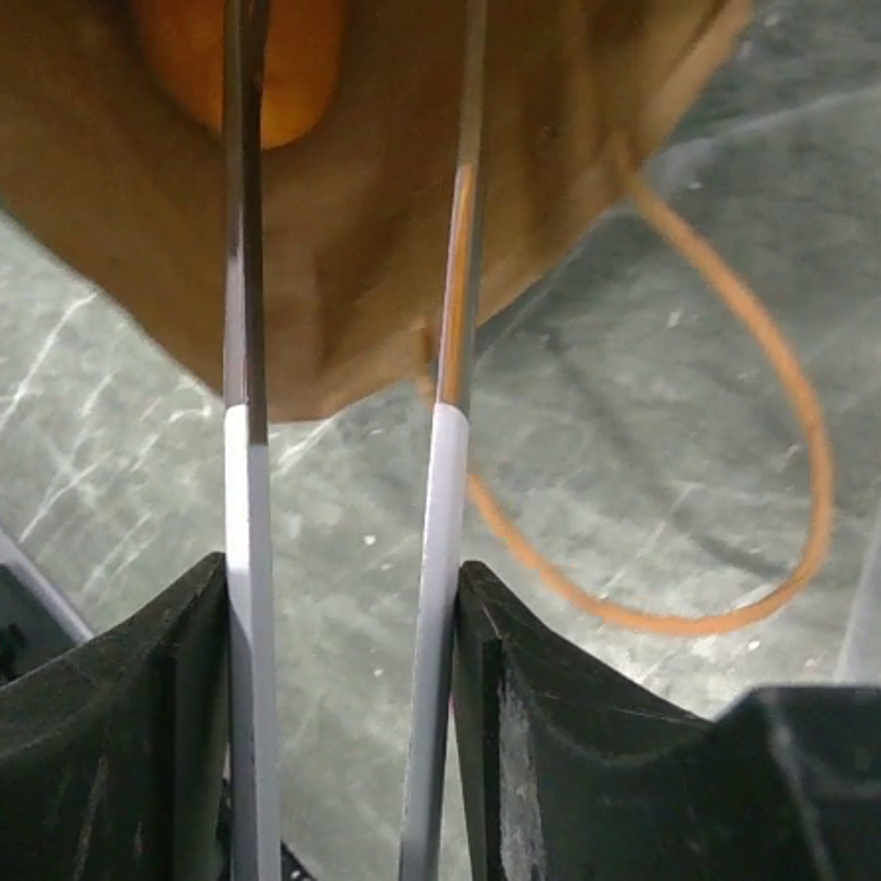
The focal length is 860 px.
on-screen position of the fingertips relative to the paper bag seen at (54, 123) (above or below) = below
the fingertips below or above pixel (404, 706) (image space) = above
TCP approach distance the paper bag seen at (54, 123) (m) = 0.104
